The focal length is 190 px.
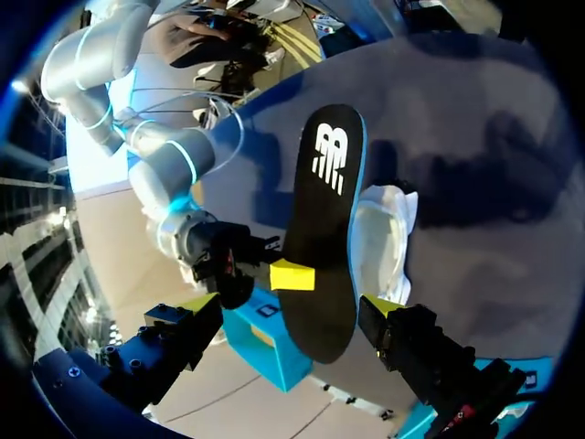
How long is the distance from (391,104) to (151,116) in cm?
212.3

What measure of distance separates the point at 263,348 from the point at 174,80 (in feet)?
8.079

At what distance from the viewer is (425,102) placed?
21.7cm

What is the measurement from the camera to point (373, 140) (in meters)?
0.306

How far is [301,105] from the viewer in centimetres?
39.7

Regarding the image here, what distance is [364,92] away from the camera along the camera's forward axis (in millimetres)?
289

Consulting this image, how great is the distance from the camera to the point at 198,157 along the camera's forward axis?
30.1 centimetres

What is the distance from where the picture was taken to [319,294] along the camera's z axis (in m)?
0.166

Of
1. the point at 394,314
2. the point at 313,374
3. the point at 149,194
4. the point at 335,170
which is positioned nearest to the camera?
the point at 394,314

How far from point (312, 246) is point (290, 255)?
2.6cm

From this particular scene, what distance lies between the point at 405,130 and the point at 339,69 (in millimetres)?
196

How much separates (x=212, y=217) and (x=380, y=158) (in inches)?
12.05

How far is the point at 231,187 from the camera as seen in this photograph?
2.227 ft

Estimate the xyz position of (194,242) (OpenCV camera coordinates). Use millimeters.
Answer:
(-130, 25, 238)

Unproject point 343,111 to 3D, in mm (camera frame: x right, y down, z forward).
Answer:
(43, -92, 135)

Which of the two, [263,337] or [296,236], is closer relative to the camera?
[296,236]

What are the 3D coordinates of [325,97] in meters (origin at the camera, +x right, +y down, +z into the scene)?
(0.075, -0.273, 0.348)

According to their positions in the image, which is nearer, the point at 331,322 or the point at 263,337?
the point at 331,322

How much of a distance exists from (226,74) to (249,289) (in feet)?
7.410

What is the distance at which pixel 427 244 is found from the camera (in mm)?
272

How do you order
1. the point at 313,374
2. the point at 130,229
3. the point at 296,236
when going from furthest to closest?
1. the point at 130,229
2. the point at 313,374
3. the point at 296,236

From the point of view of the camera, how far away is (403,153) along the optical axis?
273mm

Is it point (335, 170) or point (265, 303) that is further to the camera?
point (265, 303)
